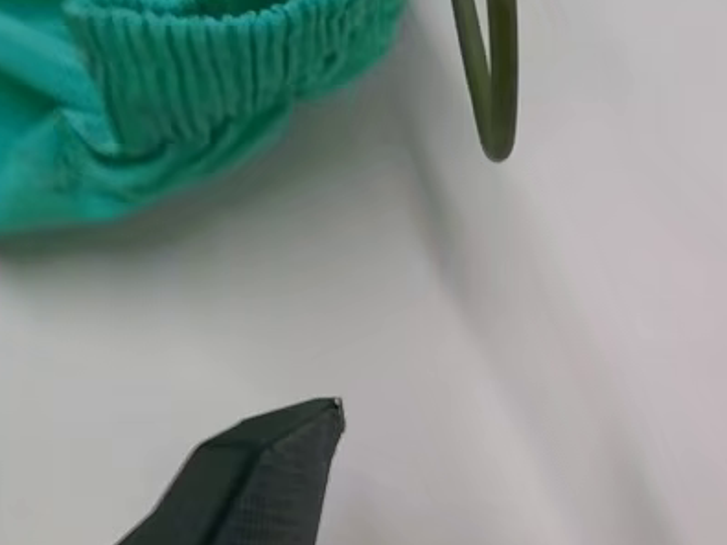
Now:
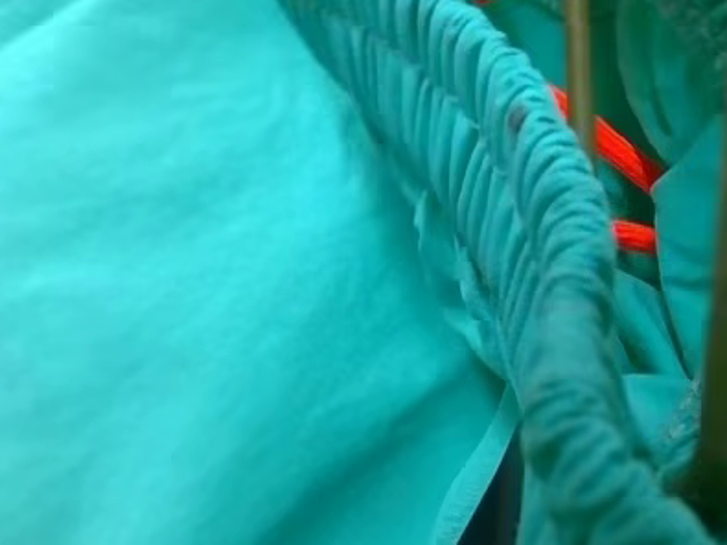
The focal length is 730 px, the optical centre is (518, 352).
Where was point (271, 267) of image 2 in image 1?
out of view
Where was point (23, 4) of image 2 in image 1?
out of view
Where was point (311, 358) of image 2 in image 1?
out of view
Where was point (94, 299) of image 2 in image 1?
out of view
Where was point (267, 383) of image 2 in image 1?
out of view
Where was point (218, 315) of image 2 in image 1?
out of view
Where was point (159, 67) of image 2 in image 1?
out of view
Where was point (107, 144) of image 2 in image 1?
out of view
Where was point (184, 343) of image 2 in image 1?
out of view
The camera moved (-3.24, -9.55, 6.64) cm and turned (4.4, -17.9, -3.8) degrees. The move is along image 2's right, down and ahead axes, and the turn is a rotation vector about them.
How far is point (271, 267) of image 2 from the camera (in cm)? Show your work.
In image 1: out of view, so can't triangulate
Estimated depth ≈ 10.4 cm
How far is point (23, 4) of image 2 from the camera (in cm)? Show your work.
In image 1: out of view, so can't triangulate
Estimated depth ≈ 11.7 cm
